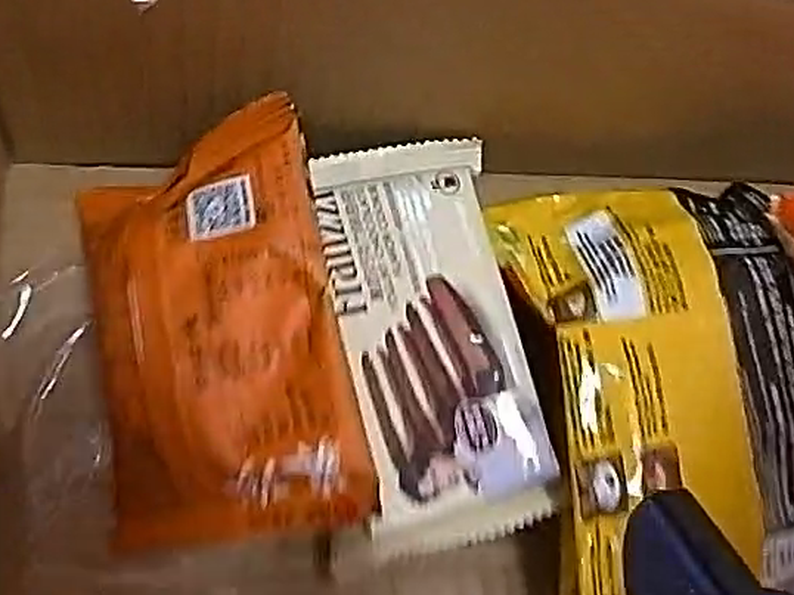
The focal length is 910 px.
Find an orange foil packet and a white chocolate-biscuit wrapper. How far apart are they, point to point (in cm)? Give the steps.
Orange foil packet: at (223, 343), depth ≈ 21.5 cm
White chocolate-biscuit wrapper: at (436, 350), depth ≈ 23.4 cm
Difference in the image plane ≈ 5.4 cm
Depth difference = 23.4 − 21.5 = 1.9 cm
Total distance = √(difference in the image plane² + depth difference²) = √(5.4² + 1.9²) = 5.7 cm
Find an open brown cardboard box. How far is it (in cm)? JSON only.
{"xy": [436, 11], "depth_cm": 20.9}
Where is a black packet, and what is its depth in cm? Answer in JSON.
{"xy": [782, 378], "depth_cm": 23.3}
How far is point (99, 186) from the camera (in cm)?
25.8
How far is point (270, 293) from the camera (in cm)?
21.8
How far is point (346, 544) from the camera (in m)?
0.230
